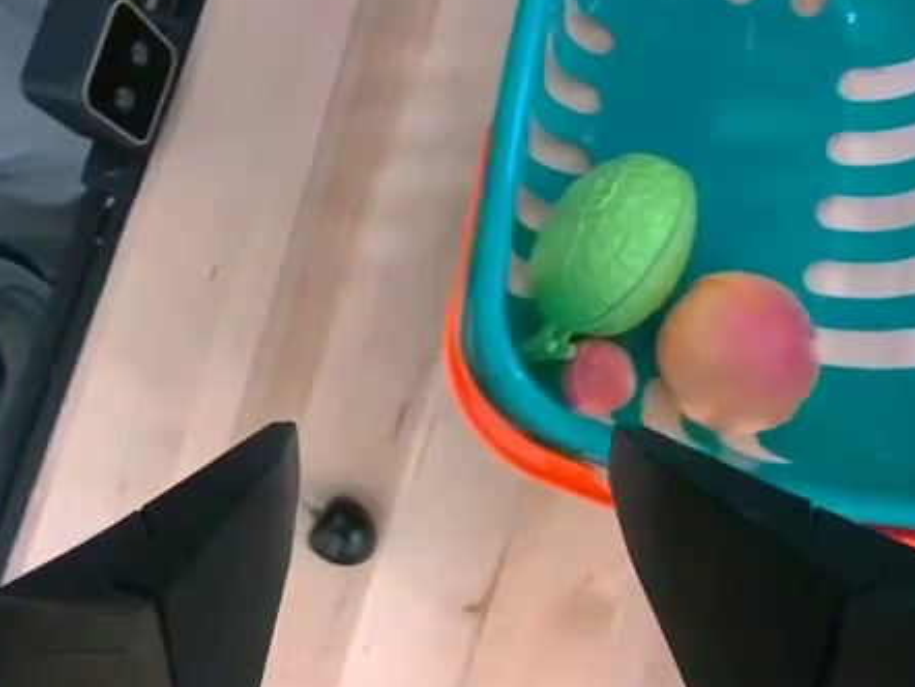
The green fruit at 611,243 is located 12.9 cm from the end effector's fingertips.
